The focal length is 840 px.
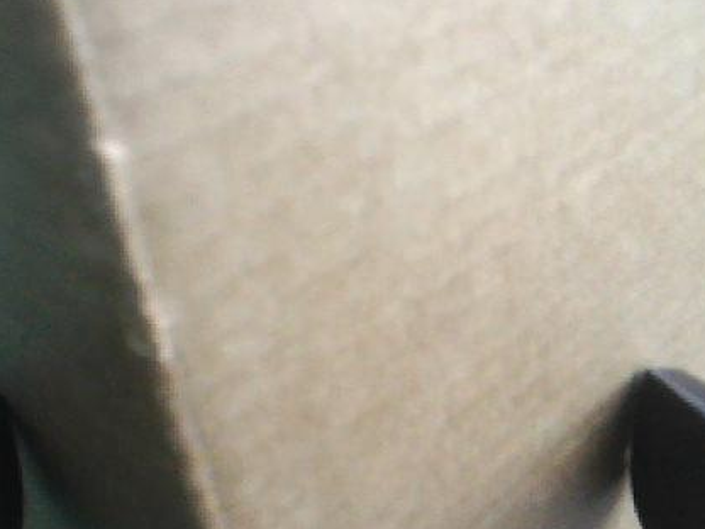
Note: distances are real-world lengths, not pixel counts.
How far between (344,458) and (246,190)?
31 millimetres

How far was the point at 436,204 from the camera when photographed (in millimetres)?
84

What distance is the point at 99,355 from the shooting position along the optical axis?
3.05 inches

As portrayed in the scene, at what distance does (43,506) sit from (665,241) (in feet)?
0.335

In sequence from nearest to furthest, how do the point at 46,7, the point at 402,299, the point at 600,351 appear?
the point at 46,7 < the point at 402,299 < the point at 600,351

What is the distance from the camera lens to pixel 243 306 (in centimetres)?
7.1

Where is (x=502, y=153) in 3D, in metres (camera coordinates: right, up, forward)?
(0.016, 0.012, 0.089)

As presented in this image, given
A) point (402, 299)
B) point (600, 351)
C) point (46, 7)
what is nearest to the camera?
point (46, 7)

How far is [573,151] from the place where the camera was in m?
0.098

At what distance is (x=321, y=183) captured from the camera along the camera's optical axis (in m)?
0.073

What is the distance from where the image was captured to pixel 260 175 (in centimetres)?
6.8

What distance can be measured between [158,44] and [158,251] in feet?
0.051

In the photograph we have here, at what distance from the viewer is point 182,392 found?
2.73 inches

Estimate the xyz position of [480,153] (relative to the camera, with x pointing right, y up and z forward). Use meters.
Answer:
(0.013, 0.011, 0.087)

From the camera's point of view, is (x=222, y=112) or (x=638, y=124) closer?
(x=222, y=112)

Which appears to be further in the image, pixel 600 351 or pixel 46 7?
pixel 600 351

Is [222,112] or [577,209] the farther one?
[577,209]

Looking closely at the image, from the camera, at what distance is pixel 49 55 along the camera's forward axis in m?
0.057

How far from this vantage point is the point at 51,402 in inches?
3.89

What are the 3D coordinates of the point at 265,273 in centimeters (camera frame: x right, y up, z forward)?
(-0.7, -0.1, 7.1)

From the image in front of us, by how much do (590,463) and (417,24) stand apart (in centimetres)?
7.3

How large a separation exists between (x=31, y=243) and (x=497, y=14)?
1.99 inches
